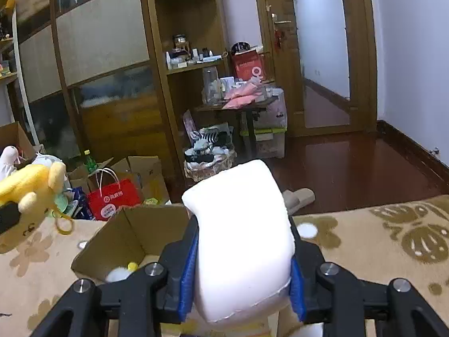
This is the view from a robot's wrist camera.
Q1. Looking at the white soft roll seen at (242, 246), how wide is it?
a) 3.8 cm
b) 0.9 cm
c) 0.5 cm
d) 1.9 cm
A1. a

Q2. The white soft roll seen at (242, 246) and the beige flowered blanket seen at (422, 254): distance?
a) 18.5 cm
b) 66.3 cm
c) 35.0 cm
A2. c

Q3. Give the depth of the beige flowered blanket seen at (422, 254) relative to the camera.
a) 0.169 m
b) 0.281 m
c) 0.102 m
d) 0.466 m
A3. b

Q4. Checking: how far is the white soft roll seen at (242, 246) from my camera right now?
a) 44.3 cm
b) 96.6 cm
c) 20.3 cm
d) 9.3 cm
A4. d

